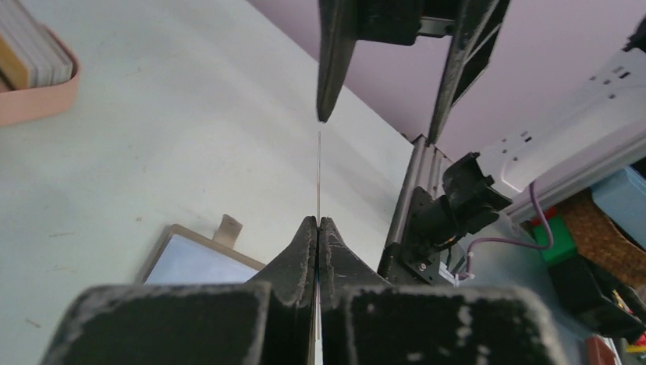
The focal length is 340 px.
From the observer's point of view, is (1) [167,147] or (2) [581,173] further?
(2) [581,173]

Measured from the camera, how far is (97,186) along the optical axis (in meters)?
0.299

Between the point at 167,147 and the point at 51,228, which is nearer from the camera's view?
the point at 51,228

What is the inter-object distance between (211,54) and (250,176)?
0.233m

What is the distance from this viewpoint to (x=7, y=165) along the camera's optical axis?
10.57 inches

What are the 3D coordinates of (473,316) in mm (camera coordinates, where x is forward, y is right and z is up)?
(32, 14, -13)

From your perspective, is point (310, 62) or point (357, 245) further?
point (310, 62)

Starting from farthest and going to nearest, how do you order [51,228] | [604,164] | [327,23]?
[604,164] → [51,228] → [327,23]

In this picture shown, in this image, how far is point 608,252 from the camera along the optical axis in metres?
0.665

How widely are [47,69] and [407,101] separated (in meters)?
0.651

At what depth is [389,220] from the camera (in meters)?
0.525

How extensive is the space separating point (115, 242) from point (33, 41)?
18.4 cm

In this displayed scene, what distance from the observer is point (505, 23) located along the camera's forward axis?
2.028 ft

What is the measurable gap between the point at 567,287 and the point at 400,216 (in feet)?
1.444

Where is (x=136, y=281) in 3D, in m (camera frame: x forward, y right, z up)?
(0.272, -0.153, -0.082)

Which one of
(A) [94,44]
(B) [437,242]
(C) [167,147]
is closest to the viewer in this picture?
(C) [167,147]

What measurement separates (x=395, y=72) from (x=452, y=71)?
618 mm

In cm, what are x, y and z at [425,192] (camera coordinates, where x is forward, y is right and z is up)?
(62.1, 19.0, -1.8)

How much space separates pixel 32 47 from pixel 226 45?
12.20 inches

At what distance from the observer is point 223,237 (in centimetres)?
33.5

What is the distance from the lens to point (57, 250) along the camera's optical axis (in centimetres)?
25.4

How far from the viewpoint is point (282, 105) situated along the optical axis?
54.2 centimetres

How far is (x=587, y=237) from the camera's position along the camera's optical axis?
0.687 m
